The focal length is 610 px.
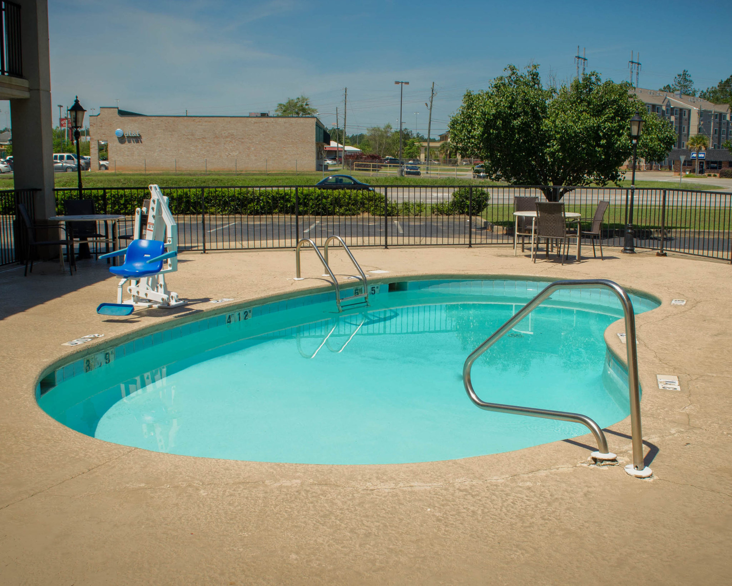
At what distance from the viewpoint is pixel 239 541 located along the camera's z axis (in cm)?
286

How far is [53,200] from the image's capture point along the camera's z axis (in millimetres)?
11648

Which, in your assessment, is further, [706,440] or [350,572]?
[706,440]

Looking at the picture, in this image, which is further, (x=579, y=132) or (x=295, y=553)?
(x=579, y=132)

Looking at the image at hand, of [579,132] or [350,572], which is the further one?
[579,132]

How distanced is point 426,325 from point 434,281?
1.87 m

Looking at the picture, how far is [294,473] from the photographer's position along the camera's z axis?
3.58 meters

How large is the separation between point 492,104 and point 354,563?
16.5 metres

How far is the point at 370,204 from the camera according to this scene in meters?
24.0

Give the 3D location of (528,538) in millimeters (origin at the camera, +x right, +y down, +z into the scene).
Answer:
(768, 1160, 2896)

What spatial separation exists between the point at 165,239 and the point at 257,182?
1269 inches

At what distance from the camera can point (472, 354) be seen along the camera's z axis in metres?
4.27

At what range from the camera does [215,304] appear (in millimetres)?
8195

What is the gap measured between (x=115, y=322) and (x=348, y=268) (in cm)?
530

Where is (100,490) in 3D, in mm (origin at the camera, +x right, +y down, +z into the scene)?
(-1451, 1078, 3344)

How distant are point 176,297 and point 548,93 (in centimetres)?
1425

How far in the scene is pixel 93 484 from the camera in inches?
134

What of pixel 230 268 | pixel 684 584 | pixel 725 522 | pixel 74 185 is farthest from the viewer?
pixel 74 185

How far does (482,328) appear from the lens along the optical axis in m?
9.03

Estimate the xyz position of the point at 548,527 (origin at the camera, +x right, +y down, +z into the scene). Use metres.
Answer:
(0.89, 1.15, 2.99)

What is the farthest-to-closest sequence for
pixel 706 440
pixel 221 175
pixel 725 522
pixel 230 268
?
pixel 221 175, pixel 230 268, pixel 706 440, pixel 725 522

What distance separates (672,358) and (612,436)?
2271 millimetres

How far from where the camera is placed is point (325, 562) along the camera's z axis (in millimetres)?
2697
